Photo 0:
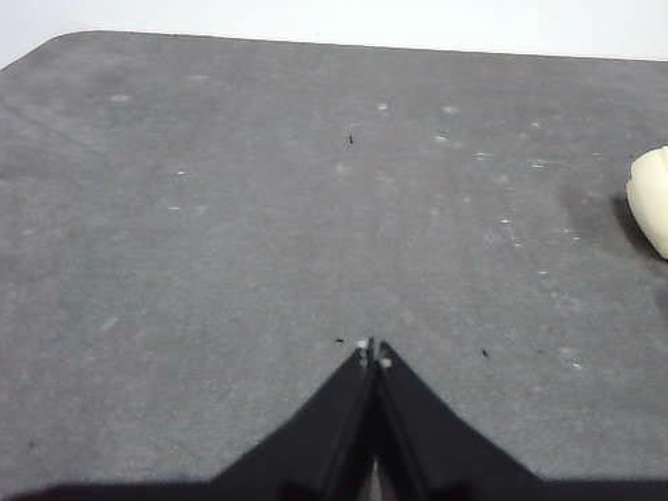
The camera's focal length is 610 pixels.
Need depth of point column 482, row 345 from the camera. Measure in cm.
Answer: About 31 centimetres.
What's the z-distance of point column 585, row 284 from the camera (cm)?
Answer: About 35 centimetres.
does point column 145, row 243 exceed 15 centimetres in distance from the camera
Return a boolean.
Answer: True
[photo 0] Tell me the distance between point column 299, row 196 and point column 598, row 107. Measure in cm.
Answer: About 34 centimetres.
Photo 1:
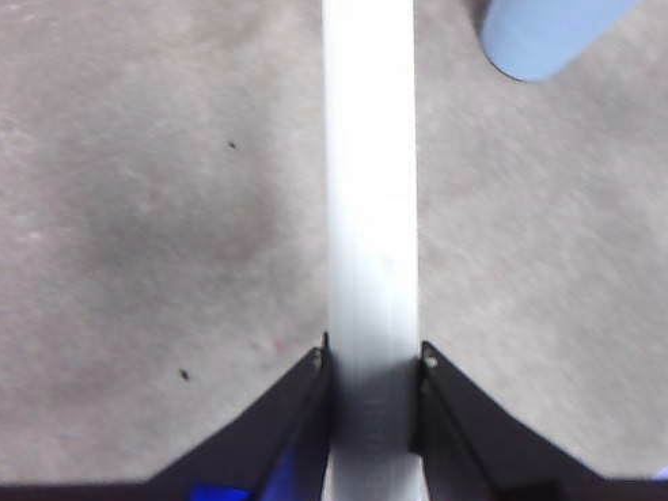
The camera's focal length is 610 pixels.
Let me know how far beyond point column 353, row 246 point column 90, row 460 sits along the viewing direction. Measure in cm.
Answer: About 15 centimetres.
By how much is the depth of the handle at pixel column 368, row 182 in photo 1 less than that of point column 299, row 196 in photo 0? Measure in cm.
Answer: 31 centimetres.
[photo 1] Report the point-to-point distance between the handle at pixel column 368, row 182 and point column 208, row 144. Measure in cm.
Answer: About 23 centimetres.
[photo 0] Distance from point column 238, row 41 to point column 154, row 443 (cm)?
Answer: About 57 centimetres.
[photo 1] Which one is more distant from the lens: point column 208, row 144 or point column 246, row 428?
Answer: Point column 208, row 144.
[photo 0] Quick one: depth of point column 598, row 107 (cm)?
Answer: About 59 centimetres.
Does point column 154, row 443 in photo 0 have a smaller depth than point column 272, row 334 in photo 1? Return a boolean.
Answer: True
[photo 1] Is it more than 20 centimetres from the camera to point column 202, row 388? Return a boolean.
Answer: True
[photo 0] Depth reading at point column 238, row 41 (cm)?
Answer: About 72 centimetres.
